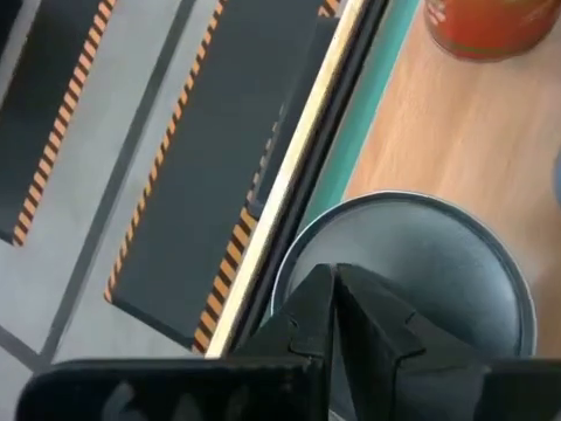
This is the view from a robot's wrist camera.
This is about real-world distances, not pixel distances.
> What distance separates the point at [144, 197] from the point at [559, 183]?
147.2cm
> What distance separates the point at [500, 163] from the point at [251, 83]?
127.8cm
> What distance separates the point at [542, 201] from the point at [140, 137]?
156.8cm
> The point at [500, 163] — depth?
18.1cm
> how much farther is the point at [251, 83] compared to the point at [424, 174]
117.3cm
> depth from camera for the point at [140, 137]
155.3cm
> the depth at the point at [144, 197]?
148.5cm
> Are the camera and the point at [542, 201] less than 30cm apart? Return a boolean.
True
